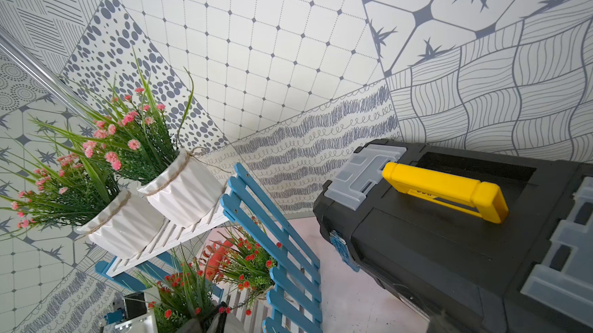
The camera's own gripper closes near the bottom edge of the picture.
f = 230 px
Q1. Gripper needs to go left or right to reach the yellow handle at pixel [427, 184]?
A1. Right.

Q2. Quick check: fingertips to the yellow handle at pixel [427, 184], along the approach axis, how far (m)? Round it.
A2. 0.17m.

